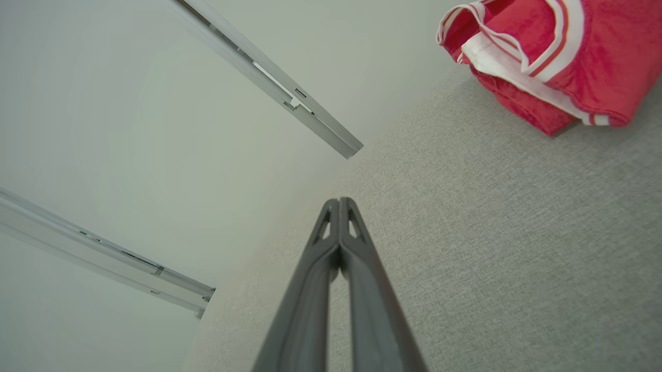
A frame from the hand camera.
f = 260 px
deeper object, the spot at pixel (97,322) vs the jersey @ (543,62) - The spot at pixel (97,322).
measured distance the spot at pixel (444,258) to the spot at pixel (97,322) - 156.7 cm.
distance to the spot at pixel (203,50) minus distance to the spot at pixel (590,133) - 47.3 cm.
